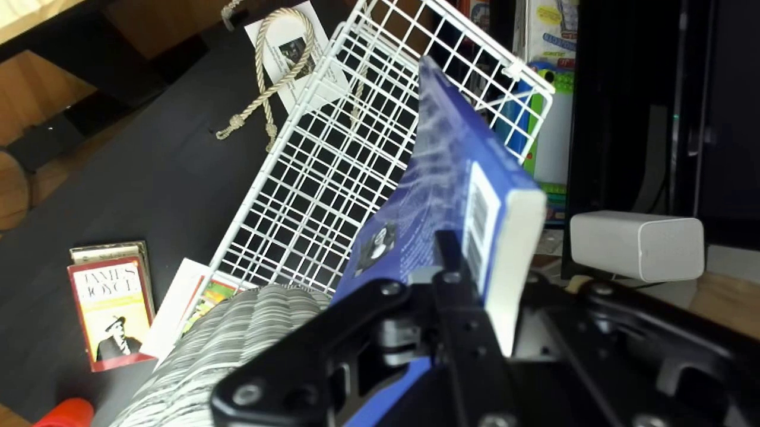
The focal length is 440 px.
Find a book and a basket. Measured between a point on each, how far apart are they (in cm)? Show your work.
Book: pixel (111, 297), depth ~ 71.9 cm
Basket: pixel (268, 258), depth ~ 78.7 cm
Gap in the image plane ~ 24.6 cm
Depth gap = 78.7 - 71.9 = 6.8 cm
Distance = sqrt(gap in the image plane**2 + depth gap**2) = sqrt(24.6**2 + 6.8**2) = 25.5 cm
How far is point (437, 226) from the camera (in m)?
0.18
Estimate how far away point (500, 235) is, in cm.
10.9
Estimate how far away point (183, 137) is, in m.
0.76
